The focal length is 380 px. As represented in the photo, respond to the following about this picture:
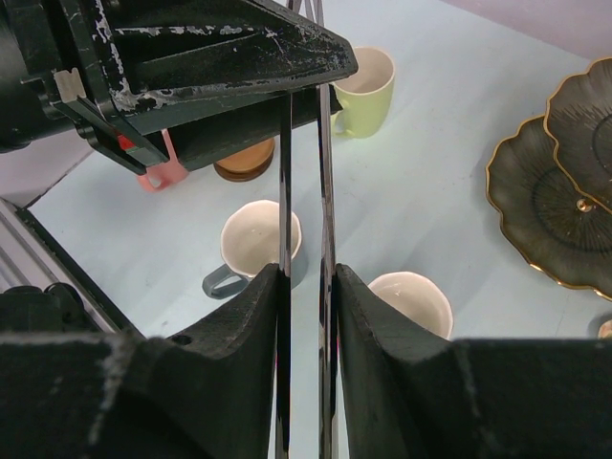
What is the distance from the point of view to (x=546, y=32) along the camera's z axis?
1.813 feet

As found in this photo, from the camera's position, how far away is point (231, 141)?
0.171 metres

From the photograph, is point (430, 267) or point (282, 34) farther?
point (430, 267)

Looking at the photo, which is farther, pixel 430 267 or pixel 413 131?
pixel 413 131

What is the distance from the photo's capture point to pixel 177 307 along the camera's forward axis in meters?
0.471

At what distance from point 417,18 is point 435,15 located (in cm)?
3.0

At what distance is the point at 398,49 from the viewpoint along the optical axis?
59.7 cm

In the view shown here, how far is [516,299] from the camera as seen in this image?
42.5 centimetres

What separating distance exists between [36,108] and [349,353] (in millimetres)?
141

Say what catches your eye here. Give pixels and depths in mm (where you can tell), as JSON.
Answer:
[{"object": "pink mug", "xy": [164, 174], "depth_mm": 512}, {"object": "brown coaster", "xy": [247, 161], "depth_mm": 512}, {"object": "yellow-green mug", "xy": [368, 91]}]

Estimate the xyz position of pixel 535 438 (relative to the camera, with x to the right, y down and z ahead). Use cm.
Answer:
(1.8, 1.6, 3.0)

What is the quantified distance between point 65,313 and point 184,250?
0.161 m

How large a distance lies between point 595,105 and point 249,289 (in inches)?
16.62

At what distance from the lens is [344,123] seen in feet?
1.651

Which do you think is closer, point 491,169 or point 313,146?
point 491,169

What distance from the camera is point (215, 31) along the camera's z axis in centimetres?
12.8

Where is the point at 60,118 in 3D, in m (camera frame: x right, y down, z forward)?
(-0.095, -0.043, 0.141)

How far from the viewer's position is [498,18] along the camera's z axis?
1.914ft
